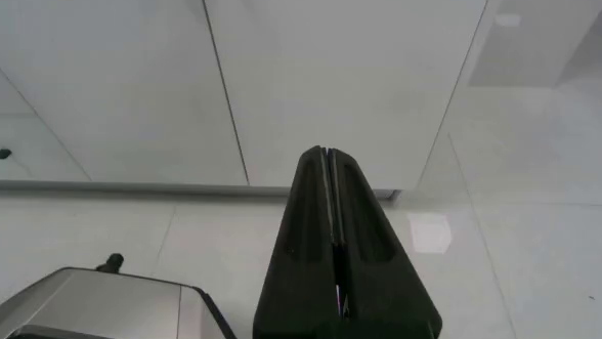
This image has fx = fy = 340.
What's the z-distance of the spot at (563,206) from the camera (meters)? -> It's roughly 0.853 meters from the lens.
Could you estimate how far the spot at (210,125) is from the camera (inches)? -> Depth: 25.3 inches.
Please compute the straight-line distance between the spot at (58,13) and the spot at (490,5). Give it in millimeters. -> Approximately 615 millimeters.
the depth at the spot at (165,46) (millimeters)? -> I'd say 522 millimeters.
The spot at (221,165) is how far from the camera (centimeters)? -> Roughly 73.0 centimeters.
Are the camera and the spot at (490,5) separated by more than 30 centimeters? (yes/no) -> Yes
